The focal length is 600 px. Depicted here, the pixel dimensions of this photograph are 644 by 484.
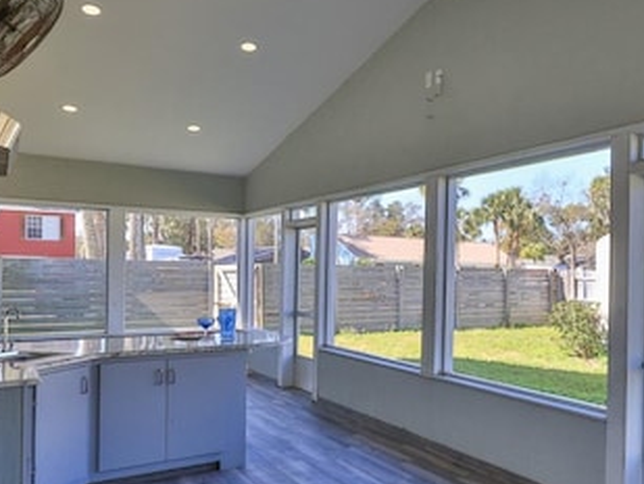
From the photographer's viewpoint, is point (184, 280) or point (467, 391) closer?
point (467, 391)

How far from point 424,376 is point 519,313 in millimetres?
991

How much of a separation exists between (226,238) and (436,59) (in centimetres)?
441

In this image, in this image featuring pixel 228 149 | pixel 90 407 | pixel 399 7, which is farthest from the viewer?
pixel 228 149

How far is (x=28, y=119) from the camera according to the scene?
20.6 feet

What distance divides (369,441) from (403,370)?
0.62m

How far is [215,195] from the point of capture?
8008 millimetres

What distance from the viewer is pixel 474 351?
13.9 ft

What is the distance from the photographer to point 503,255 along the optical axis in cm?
407

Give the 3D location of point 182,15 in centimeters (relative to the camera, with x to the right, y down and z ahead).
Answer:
(-96, -161, 463)

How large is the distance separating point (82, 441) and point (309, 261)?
3.29 meters

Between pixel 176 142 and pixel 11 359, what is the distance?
3.75 meters

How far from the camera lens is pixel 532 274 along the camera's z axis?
382 cm

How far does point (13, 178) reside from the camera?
7083 mm

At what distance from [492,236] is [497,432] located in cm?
135

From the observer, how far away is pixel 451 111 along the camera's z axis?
170 inches

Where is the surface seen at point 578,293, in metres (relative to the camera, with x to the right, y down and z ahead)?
(1.56, 0.31, 3.43)

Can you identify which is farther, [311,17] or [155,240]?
[155,240]

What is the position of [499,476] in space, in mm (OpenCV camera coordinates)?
(1154, 1528, 3698)

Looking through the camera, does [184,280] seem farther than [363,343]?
Yes

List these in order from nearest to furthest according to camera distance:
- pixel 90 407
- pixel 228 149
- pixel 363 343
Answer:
pixel 90 407, pixel 363 343, pixel 228 149

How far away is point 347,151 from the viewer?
5658 mm

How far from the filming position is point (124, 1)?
448cm
